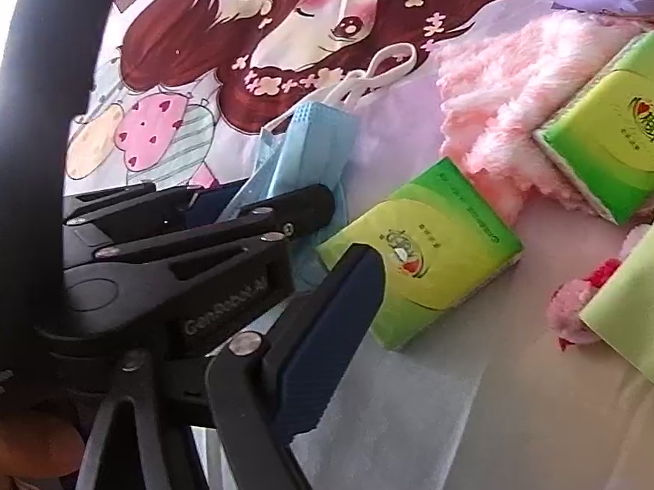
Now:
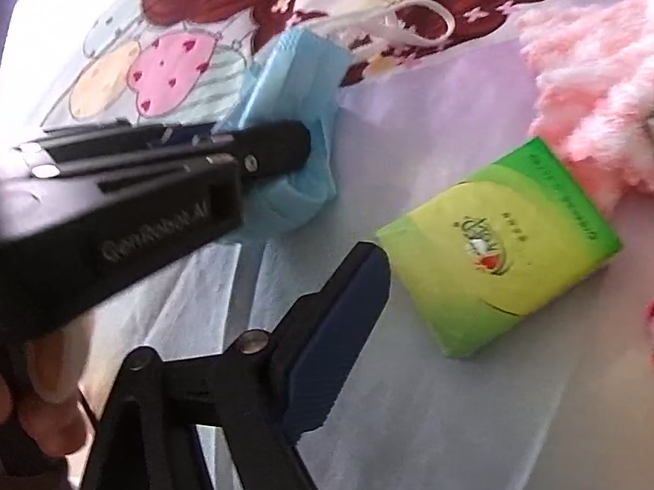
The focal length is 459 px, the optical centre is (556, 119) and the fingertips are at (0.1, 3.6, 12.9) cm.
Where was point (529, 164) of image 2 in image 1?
[438, 181]
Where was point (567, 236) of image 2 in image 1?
[473, 241]
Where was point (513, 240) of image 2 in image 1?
[429, 247]
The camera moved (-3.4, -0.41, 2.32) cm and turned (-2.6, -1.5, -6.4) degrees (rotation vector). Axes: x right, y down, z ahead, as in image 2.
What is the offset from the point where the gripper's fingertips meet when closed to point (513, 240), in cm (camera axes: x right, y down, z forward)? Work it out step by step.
Match in image 1: (429, 247)
Lens distortion: too large to triangulate
Depth by eye ~ 13.0 cm
Right of the camera = (x - centre x) * depth / focal length = (513 - 556) * 13.0 / 459 = -1.2 cm
Down from the camera = (y - centre y) * depth / focal length = (240 - 119) * 13.0 / 459 = 3.4 cm
From the fingertips = (right, down, depth) - fingertips = (-1.2, 3.4, 13.0) - (0.1, 3.6, 12.9) = (-1.3, -0.2, 0.1) cm
Would the fingertips close on that exact spot? yes
